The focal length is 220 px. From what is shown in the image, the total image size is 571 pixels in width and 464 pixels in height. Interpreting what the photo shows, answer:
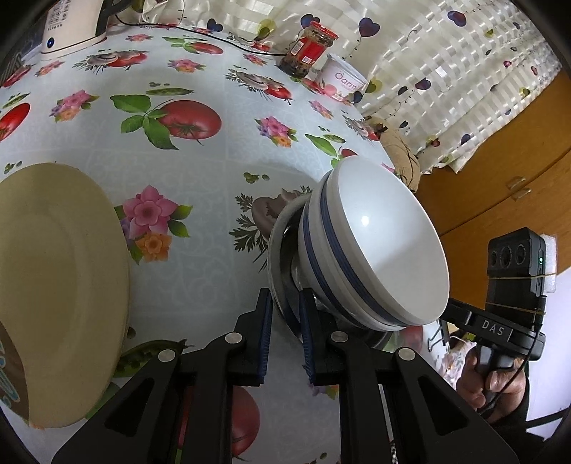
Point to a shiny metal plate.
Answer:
(277, 257)

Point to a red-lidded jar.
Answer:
(309, 50)

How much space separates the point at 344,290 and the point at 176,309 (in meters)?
0.096

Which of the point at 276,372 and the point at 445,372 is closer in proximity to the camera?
the point at 276,372

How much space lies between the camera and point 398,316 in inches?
3.57

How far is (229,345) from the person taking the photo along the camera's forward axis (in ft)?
0.236

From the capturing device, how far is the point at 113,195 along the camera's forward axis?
11.7cm

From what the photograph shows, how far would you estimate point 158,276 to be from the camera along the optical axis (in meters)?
0.118

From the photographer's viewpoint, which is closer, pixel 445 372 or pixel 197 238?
pixel 197 238

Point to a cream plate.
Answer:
(54, 286)

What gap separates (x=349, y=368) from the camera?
61mm

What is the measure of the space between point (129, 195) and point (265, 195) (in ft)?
0.370

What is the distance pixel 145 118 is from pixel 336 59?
0.413 m

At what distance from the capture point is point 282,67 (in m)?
0.355

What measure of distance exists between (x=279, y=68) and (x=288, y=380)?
0.512m

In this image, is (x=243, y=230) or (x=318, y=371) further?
(x=243, y=230)

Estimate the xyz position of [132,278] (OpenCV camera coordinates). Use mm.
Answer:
(-91, 23, 108)

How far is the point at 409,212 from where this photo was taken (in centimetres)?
14.9

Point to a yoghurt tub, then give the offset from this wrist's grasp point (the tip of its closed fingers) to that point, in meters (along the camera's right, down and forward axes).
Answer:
(344, 80), offset (0.131, -0.377, 0.239)

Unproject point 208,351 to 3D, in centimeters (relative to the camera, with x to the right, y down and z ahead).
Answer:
(-2.7, 4.0, 6.8)

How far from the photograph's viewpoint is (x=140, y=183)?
13.1cm
